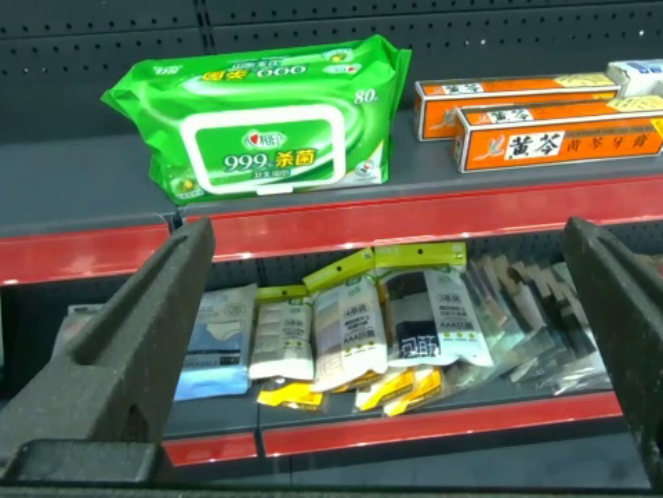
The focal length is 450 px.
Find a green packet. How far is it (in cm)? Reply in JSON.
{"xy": [264, 122], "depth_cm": 31.6}
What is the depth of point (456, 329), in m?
0.706
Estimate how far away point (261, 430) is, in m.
0.688
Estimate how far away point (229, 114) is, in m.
0.311
